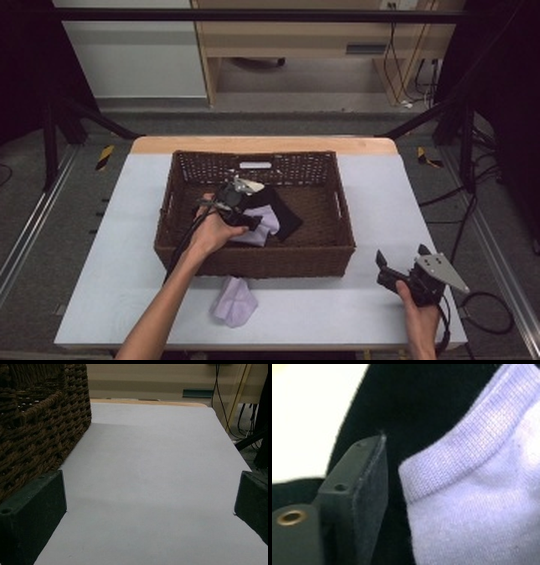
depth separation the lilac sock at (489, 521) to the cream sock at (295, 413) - 36mm
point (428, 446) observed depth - 125mm
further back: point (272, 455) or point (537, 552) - Point (272, 455)
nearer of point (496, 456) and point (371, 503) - Point (371, 503)
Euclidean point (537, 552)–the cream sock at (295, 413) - 117mm
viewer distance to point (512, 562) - 105mm
